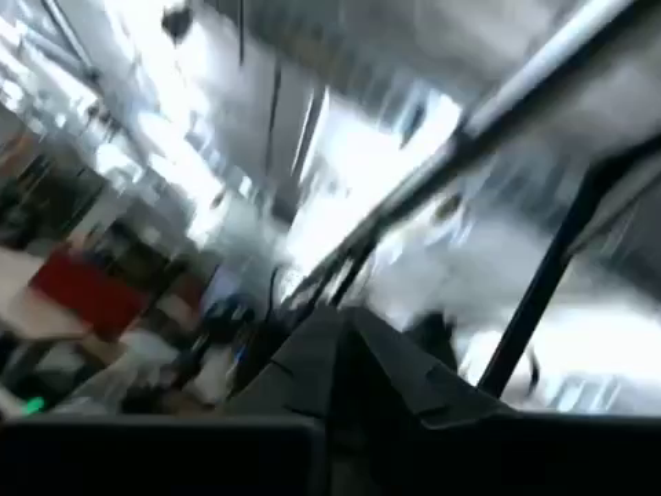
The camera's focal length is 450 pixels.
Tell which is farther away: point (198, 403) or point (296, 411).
Point (198, 403).
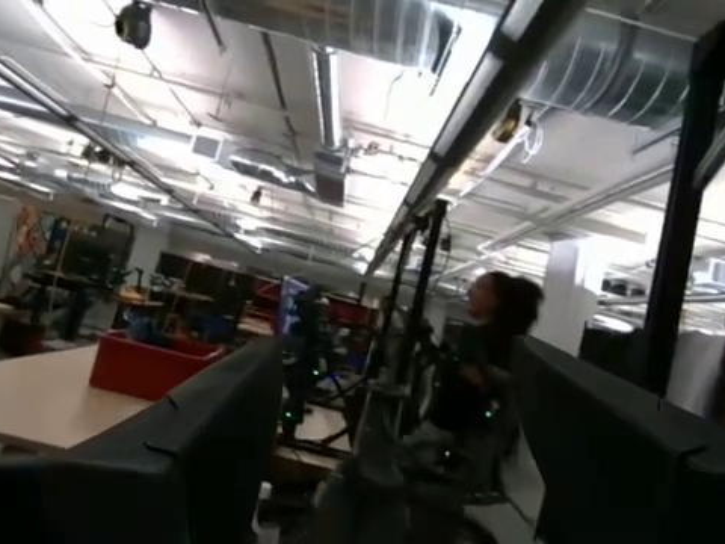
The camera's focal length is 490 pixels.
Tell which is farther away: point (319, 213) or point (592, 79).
Point (319, 213).
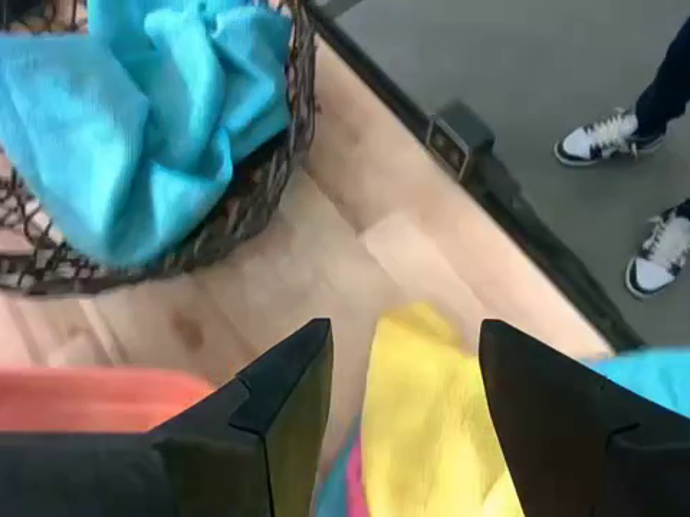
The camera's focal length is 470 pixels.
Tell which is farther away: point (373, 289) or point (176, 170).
Point (373, 289).
